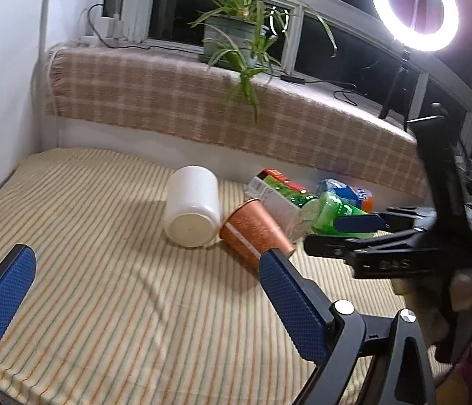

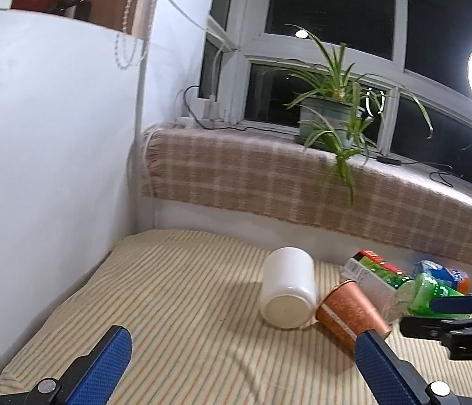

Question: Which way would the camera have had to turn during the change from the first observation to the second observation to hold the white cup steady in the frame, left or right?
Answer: right

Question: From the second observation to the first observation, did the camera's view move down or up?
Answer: down

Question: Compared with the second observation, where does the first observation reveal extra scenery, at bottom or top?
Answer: bottom

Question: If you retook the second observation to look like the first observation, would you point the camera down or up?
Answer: down

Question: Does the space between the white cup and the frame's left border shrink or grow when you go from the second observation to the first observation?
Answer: shrink

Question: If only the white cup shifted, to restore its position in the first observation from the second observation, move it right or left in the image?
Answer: left

